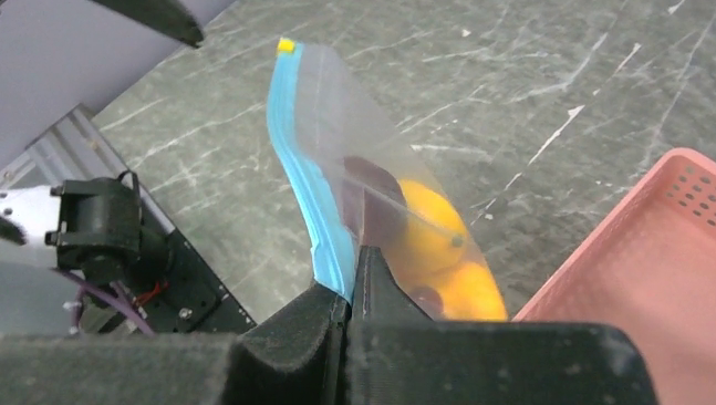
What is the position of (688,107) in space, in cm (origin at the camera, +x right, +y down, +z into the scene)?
(36.8, -10.5, 51.1)

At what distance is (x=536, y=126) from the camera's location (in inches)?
21.34

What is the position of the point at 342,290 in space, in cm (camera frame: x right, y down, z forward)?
(-0.3, 1.9, 10.4)

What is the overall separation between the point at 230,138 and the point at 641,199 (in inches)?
18.91

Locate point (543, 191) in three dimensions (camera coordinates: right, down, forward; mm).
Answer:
(201, -11, 509)

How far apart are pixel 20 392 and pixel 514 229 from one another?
504mm

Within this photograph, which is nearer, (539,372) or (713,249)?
(539,372)

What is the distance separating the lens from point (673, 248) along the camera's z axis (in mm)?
454

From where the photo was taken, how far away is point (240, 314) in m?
0.53

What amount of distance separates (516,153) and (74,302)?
21.15 inches

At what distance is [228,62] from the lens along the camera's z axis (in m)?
0.69

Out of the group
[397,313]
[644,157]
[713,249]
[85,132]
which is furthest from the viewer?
[85,132]

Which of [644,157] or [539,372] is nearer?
[539,372]

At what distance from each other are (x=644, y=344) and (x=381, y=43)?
1.528 feet

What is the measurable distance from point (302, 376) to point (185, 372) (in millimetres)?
13

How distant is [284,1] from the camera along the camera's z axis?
2.337ft

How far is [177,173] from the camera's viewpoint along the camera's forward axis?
0.63 meters

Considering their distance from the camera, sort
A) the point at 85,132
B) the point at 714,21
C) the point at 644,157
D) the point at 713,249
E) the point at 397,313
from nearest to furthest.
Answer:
the point at 397,313, the point at 713,249, the point at 644,157, the point at 714,21, the point at 85,132

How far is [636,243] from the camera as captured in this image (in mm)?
463

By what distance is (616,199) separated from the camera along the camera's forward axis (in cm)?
48.8

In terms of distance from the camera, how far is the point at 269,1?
71.9 cm

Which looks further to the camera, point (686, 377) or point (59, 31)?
point (59, 31)

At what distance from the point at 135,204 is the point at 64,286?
195 mm
